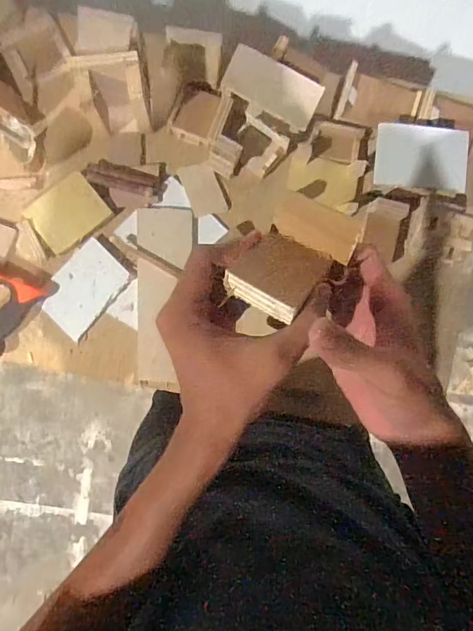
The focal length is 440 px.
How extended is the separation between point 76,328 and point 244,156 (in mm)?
354

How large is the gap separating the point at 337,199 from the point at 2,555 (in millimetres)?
1523

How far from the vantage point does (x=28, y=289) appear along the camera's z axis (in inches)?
25.02

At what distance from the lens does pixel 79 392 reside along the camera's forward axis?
1.43m

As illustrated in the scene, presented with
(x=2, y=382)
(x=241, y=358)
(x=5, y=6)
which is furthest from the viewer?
(x=2, y=382)

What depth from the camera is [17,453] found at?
4.694 ft

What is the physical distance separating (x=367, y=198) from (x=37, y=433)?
127.6cm

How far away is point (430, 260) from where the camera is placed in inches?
26.02

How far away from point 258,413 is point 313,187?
0.46 m

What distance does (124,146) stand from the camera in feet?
2.15

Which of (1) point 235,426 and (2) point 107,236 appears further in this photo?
(2) point 107,236

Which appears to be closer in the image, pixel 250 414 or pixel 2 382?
pixel 250 414

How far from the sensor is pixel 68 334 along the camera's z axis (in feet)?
2.12

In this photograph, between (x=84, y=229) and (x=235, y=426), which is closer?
(x=235, y=426)

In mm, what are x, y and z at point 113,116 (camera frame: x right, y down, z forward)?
(-181, -292, 645)

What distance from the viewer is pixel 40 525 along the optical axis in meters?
1.43

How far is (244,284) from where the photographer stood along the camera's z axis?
0.901 feet

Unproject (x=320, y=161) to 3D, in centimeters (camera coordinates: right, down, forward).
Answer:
(12.5, -22.9, 65.1)

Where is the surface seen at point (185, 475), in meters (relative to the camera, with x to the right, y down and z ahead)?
(-0.035, 0.108, 0.295)

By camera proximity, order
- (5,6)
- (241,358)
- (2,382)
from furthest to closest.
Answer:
(2,382)
(5,6)
(241,358)

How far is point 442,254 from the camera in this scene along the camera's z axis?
0.65 m

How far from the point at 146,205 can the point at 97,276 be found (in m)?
0.13

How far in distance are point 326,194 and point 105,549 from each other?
541 millimetres
